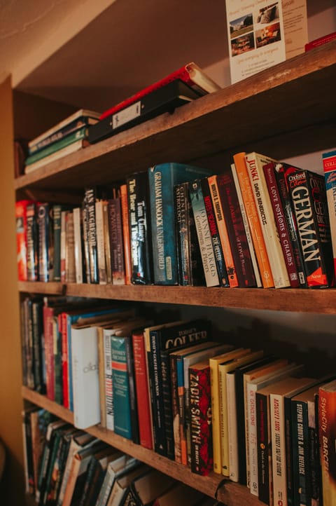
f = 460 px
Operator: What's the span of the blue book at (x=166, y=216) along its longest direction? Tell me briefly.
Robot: Roughly 0.228 m.
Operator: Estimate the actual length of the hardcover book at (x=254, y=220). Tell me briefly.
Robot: Estimated 0.221 m.
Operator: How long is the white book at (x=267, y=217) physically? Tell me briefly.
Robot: It's about 0.218 m long.
